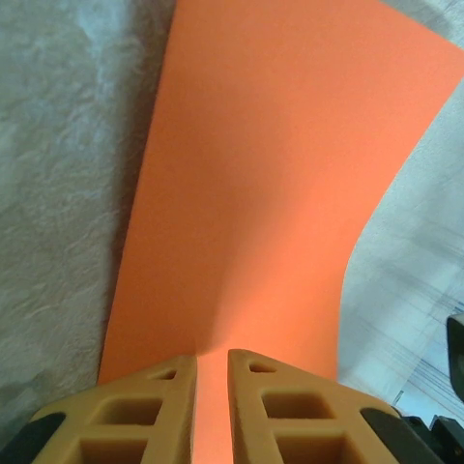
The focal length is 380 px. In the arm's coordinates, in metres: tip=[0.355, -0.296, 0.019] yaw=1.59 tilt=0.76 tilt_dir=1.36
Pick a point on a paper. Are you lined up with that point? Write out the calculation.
Paper: at (286, 174)
Where the gripper would land if it went straight down: (206, 365)
Gap right in the image ~ 0.024 m
Gap up in the image ~ 0.046 m
Image right, in the arm's axes = (cos(yaw), sin(yaw)) = (cos(1.59), sin(1.59)) = (-0.019, 1.000)
Image up, in the arm's axes = (-sin(yaw), cos(yaw)) = (-1.000, -0.019)
Move = gap right * image right + gap up * image up = 0.024 * (-0.019, 1.000) + 0.046 * (-1.000, -0.019) = (-0.046, 0.023) m
New position = tip + move = (0.355, -0.296) + (-0.046, 0.023) = (0.309, -0.273) m
Distance to move = sqrt((-0.046)**2 + 0.023**2) = 0.051 m
Lined up (within 0.02 m)? 0.051 >= 0.02, so no
